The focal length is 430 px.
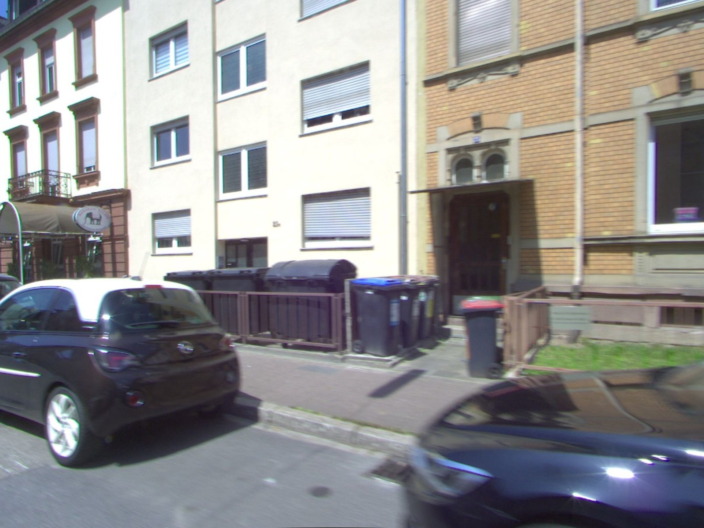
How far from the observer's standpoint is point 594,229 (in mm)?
7500

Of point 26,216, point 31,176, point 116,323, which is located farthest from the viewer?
point 31,176

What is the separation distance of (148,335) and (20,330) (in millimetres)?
1411

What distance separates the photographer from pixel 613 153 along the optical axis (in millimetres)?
7386

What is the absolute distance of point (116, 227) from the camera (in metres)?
14.6

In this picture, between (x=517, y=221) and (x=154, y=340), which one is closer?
(x=154, y=340)

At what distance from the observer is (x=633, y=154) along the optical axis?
724cm

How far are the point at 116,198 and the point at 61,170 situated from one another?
3.99 meters

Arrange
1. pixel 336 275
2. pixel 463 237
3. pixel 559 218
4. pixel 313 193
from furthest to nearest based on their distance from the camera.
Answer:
pixel 313 193, pixel 463 237, pixel 559 218, pixel 336 275

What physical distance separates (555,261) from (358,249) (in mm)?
4049

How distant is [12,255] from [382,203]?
60.5 feet

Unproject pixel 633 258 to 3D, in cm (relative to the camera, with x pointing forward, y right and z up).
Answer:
(723, 454, 9)

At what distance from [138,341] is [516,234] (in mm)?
6813

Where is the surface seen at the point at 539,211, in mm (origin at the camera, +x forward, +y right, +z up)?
(8042, 3383, 906)

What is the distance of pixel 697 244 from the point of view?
6.79 meters

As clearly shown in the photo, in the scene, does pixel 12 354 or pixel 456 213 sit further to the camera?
pixel 456 213

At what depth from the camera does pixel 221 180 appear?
492 inches

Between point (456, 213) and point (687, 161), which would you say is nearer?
point (456, 213)

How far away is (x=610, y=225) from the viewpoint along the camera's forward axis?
7391 millimetres

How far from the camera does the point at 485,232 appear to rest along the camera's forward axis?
8.68 m

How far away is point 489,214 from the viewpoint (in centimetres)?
861

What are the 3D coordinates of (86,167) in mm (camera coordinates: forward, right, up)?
(15947, -10070, 3518)

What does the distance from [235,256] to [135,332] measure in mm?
9387
